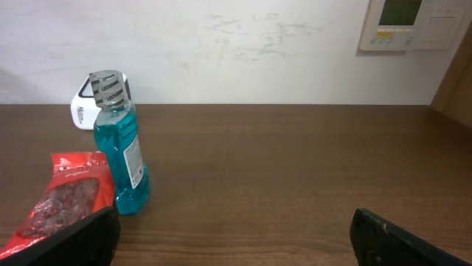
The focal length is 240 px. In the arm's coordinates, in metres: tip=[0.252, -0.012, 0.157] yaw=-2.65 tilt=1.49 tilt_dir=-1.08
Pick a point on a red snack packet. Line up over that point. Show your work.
Red snack packet: at (79, 191)
Spot straight below the gripper: below the picture
Offset right in the picture ≈ -0.190 m
Offset up in the picture ≈ 0.150 m
Picture right, in the arm's axes = (cos(yaw), sin(yaw)) = (cos(-2.65), sin(-2.65)) = (-0.882, -0.472)
Picture up, in the arm's axes = (-sin(yaw), cos(yaw)) = (0.472, -0.882)
Move = offset right × picture right + offset up × picture up = -0.190 × (-0.882, -0.472) + 0.150 × (0.472, -0.882) = (0.238, -0.043) m
Target = tip + move = (0.252, -0.012) + (0.238, -0.043) = (0.490, -0.055) m
Distance to move = √(0.238² + (-0.043)²) = 0.242 m
Lined up before the move (within 0.02 m)? 0.242 ≥ 0.02, so no
